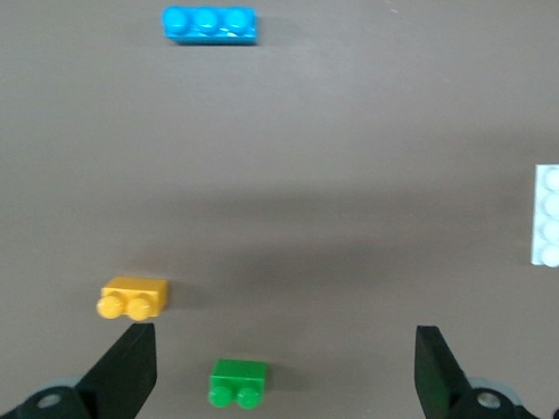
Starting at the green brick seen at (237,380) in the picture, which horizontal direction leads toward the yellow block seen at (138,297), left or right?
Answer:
Left
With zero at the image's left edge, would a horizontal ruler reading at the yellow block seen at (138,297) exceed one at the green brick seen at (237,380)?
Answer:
No
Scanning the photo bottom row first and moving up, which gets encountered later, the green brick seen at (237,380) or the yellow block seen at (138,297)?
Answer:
The yellow block
